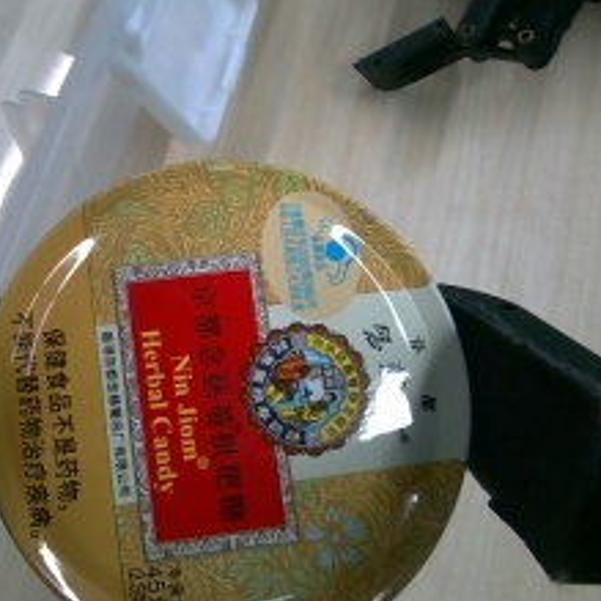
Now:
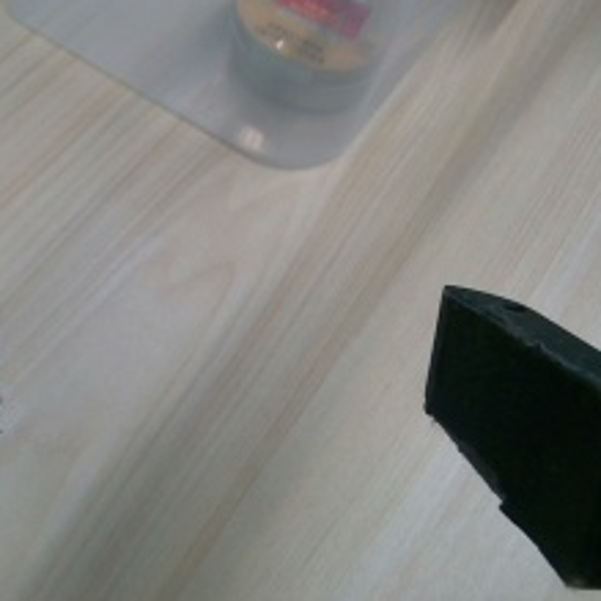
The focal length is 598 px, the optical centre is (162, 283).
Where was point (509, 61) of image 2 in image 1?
hidden
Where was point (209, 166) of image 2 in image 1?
out of view
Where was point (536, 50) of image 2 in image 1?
hidden
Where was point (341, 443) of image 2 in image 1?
out of view
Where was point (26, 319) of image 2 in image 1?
out of view
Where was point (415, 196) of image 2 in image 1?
hidden
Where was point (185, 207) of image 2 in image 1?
out of view
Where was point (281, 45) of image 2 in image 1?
out of view
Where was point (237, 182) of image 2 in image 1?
out of view
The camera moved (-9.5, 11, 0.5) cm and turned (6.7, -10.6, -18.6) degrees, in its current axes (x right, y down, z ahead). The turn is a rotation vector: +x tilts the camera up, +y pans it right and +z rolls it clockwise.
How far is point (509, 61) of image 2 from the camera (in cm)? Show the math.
Same point in image 1: hidden, so can't triangulate
Estimated depth ≈ 24.8 cm
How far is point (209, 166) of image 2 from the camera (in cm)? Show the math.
Same point in image 1: out of view, so can't triangulate
Estimated depth ≈ 23.1 cm
